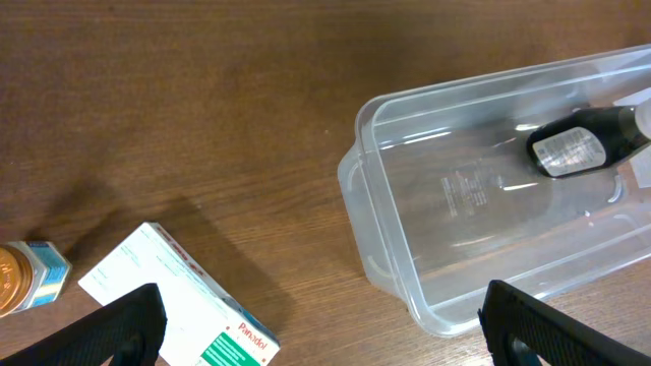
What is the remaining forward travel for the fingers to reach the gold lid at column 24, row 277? approx. 0.065 m
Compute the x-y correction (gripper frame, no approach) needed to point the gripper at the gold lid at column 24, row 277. left: 0.162 m, then down: 0.050 m
